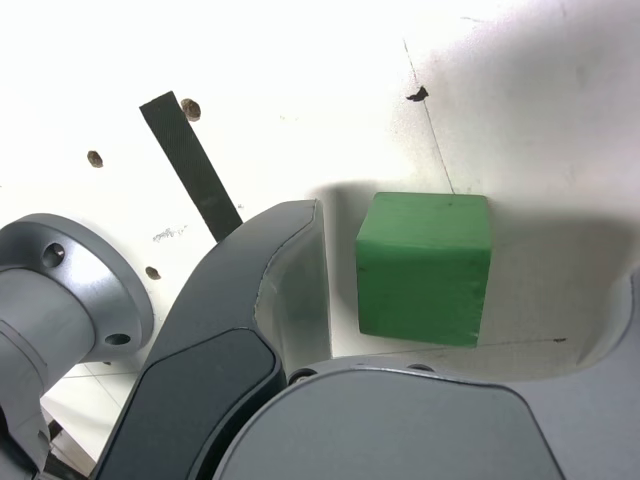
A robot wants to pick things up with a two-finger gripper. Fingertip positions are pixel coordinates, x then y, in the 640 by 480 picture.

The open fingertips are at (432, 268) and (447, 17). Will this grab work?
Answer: No

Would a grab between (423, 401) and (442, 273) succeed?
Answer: No

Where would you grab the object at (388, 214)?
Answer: [[344, 241], [509, 257]]

